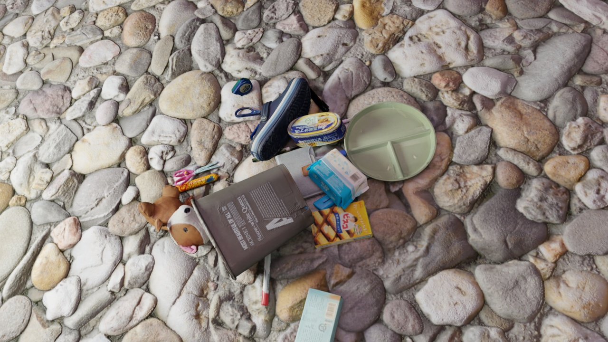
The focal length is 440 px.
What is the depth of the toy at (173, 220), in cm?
109.9
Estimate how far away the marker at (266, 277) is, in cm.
104.3
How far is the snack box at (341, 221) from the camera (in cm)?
105.1
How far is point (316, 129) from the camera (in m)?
1.105
